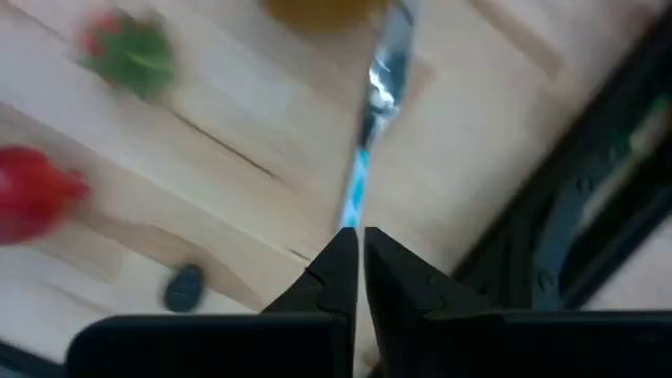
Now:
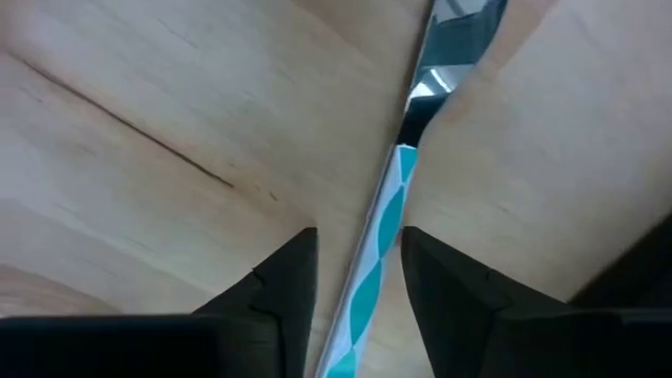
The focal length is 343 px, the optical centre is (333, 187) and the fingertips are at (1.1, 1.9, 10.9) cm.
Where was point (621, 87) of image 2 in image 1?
[478, 112]
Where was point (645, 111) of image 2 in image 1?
[494, 124]
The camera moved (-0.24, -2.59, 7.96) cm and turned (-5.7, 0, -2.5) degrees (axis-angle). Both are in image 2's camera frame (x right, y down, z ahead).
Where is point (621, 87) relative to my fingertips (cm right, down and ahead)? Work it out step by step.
Match in image 1: (478, 112)
Lens distortion: small
Without the rotation = (478, 112) rotated by (5.7, 0, 2.5) degrees = (486, 82)
Disparity in x = 486 - 621 = -135 px
Pixels from centre = 486 - 333 = 153 px
Depth = (focal length × move right - pixels from centre × move ahead) / disparity = (343 × (-0.24) - 153 × 7.96) / (-135) = (-82.32 - 1217.88) / (-135) = -1300.2 / (-135) = 9.6 cm
Right of the camera = (x - centre x) × depth / focal length = (621 - 333) × 9.6 / 343 = 8.1 cm
Down from the camera = (y - centre y) × depth / focal length = (87 - 187) × 9.6 / 343 = -2.8 cm
From the fingertips = (right, down, depth) - fingertips = (8.1, -2.8, 9.6) - (1.1, 1.9, 10.9) = (7.0, -4.7, -1.3) cm
Between the fingers? no
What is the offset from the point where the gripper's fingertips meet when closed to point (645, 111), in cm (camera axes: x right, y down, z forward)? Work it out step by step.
Match in image 1: (494, 124)
Lens distortion: small
Without the rotation = (494, 124) rotated by (5.7, 0, 2.5) degrees = (501, 95)
Disparity in x = 501 - 645 = -144 px
Pixels from centre = 501 - 333 = 168 px
Depth = (focal length × move right - pixels from centre × move ahead) / disparity = (343 × (-0.24) - 168 × 7.96) / (-144) = (-82.32 - 1337.28) / (-144) = -1419.6 / (-144) = 9.9 cm
Right of the camera = (x - centre x) × depth / focal length = (645 - 333) × 9.9 / 343 = 9.0 cm
Down from the camera = (y - centre y) × depth / focal length = (111 - 187) × 9.9 / 343 = -2.2 cm
From the fingertips = (right, down, depth) - fingertips = (9.0, -2.2, 9.9) - (1.1, 1.9, 10.9) = (7.9, -4.1, -1.0) cm
Between the fingers? no
